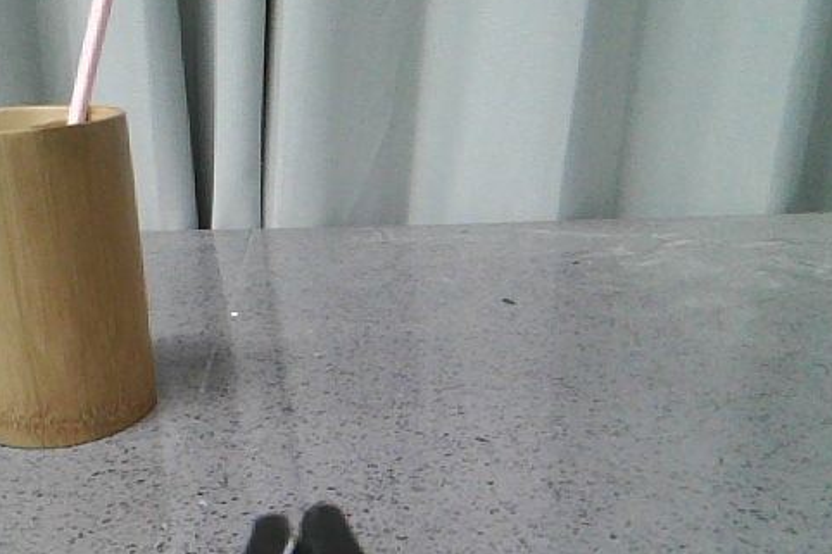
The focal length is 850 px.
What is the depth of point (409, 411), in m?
0.373
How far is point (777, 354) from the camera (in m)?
0.418
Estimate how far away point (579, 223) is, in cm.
67.0
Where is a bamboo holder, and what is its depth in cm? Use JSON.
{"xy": [42, 278], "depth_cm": 32.0}
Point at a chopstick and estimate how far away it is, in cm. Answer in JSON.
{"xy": [94, 37], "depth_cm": 36.8}
